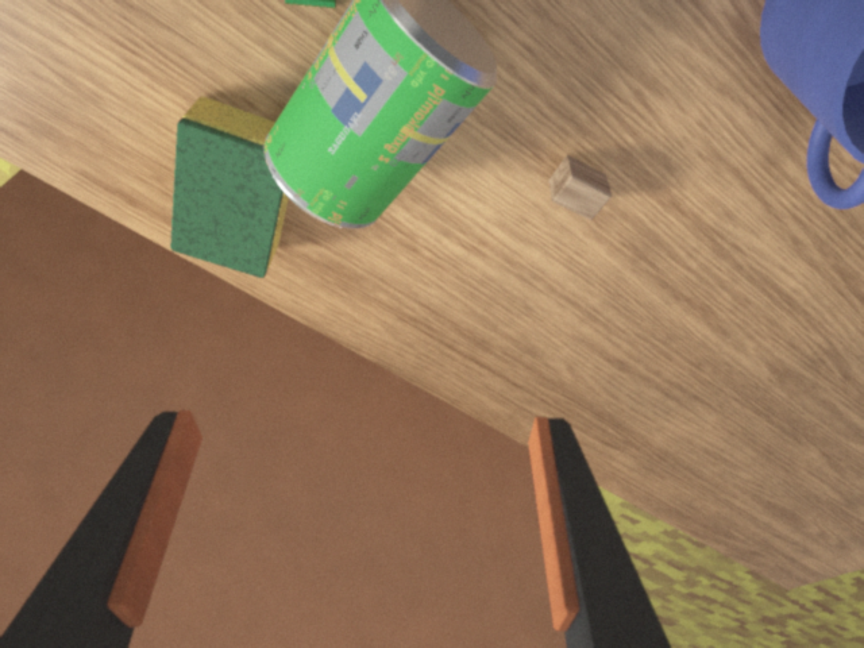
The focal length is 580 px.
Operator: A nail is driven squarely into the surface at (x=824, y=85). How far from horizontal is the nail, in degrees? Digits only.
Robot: 0
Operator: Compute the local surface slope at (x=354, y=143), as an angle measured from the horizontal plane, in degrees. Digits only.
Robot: 6
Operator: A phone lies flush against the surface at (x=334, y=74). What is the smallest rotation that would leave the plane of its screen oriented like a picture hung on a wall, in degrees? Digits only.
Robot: 42
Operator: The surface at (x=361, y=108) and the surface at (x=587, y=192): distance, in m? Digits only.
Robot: 0.144
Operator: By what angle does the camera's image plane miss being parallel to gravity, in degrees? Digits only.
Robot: 46
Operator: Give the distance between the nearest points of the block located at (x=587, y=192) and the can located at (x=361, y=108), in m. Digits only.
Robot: 0.073
